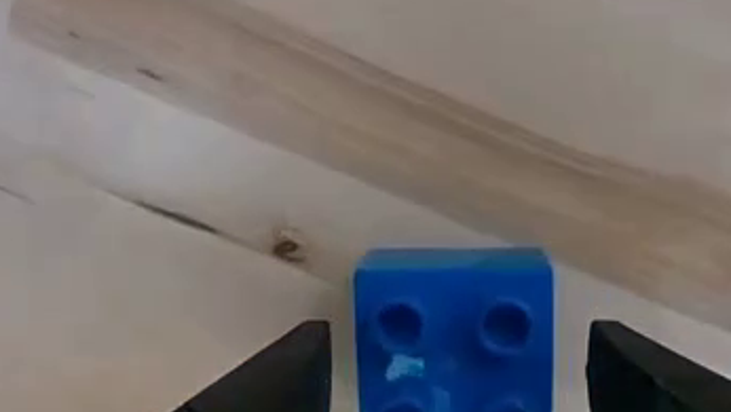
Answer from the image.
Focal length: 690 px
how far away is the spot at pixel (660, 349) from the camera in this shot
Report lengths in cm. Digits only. 9.1
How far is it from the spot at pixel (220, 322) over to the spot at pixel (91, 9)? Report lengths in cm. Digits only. 6.4
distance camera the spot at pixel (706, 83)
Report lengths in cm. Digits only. 11.6
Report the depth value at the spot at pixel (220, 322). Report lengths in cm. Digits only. 13.5
